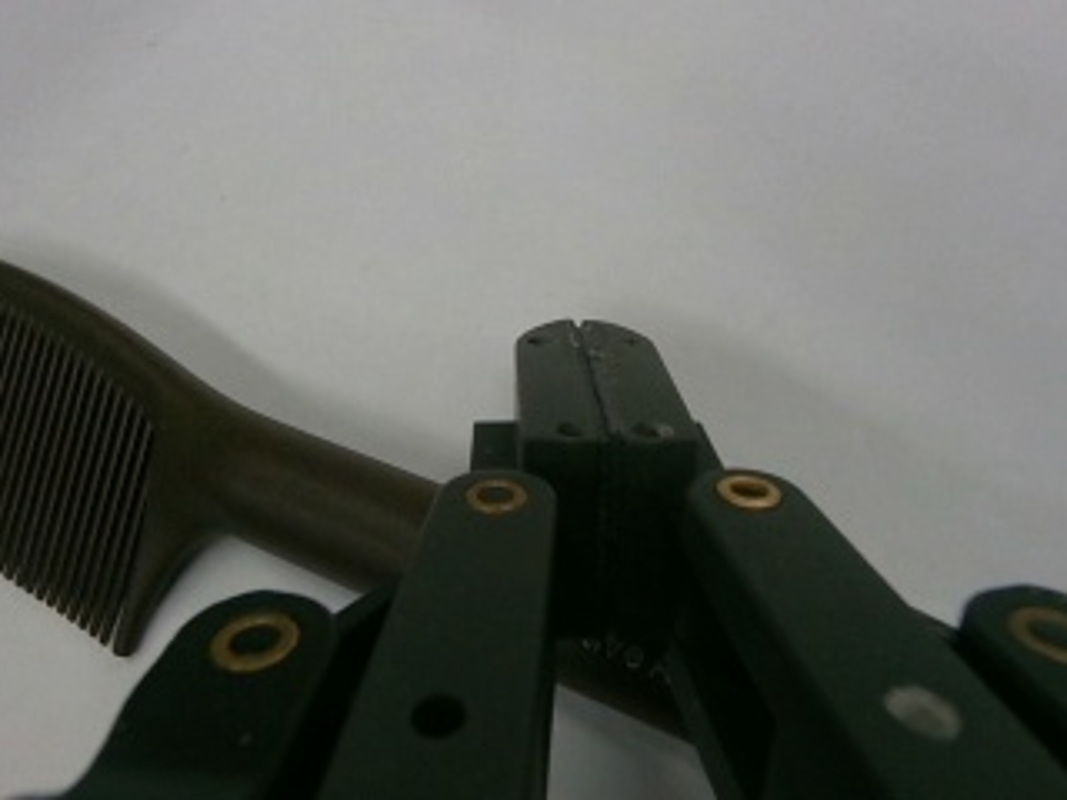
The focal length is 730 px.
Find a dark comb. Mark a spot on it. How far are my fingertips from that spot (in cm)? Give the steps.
Where the fingertips would meet: at (583, 441), depth: about 11.2 cm
Dark comb: at (18, 425), depth: about 11.9 cm
Forward = object depth - fingertip depth = 11.9 - 11.2 = 0.7 cm
Right of the fingertips: about -9.3 cm
Down from the fingertips: about -0.2 cm
Distance = sqrt(forward^2 + right^2 + down^2) = sqrt(0.7^2 + (-9.3)^2 + (-0.2)^2) = 9.3 cm
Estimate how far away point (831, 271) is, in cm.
11.2
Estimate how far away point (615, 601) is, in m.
0.08
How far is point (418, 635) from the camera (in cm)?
5.6
